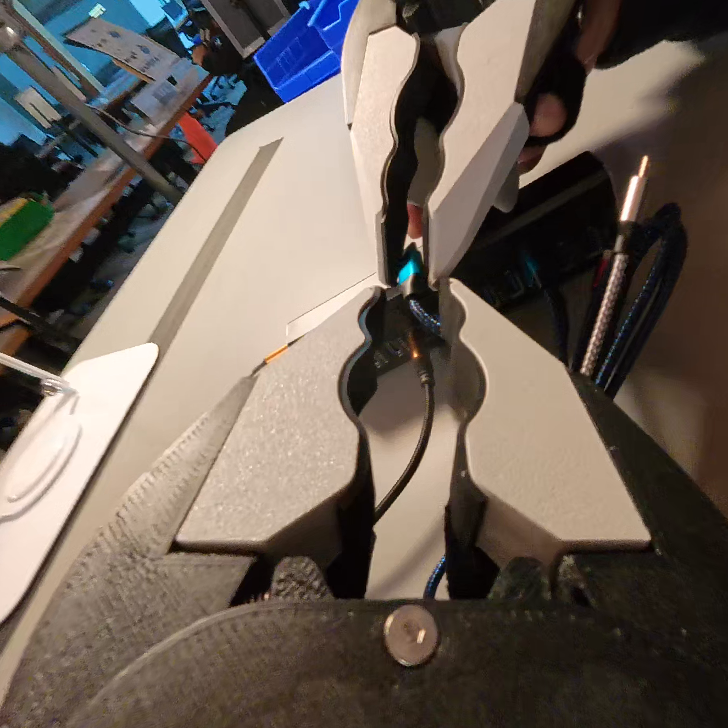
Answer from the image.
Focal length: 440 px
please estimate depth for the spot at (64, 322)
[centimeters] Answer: 167.4 cm
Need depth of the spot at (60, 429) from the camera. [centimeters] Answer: 42.5 cm
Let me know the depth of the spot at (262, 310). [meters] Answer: 0.363 m
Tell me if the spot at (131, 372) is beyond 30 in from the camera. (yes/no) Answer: no
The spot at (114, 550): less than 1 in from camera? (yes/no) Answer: no
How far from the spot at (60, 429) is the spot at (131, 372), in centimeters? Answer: 7.7 cm
